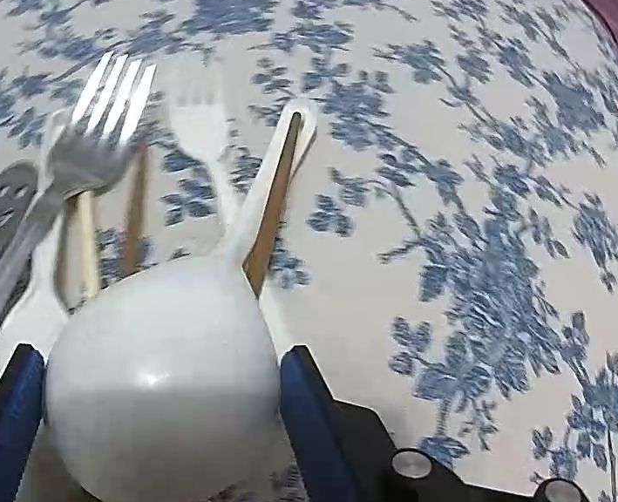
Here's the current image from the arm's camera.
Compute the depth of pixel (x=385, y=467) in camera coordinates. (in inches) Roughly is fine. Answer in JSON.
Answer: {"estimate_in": 3}
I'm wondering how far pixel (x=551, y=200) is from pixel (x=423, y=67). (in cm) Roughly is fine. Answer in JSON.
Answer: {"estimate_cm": 11}
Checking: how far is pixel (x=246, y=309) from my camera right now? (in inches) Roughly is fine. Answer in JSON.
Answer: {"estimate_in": 5}
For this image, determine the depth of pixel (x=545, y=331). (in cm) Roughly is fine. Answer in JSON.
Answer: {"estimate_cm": 20}
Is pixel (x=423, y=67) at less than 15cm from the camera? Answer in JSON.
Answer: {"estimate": false}
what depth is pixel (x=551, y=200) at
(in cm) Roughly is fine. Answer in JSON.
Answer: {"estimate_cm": 25}
